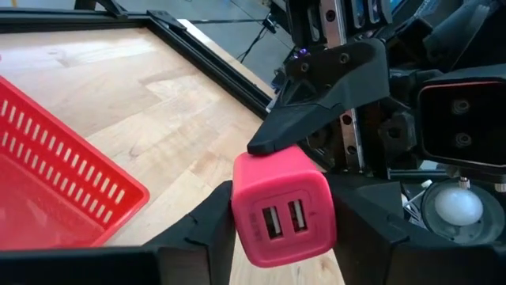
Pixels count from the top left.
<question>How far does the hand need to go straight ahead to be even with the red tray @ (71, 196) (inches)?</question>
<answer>The red tray @ (71, 196): 3.0 inches.</answer>
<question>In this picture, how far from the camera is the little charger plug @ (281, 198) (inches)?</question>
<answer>It's about 3.2 inches away.</answer>
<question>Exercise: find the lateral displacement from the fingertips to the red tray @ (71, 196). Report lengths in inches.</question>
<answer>Close to 6.1 inches to the left.</answer>
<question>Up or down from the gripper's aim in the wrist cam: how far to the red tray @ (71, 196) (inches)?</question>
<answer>Just 2.0 inches down.</answer>
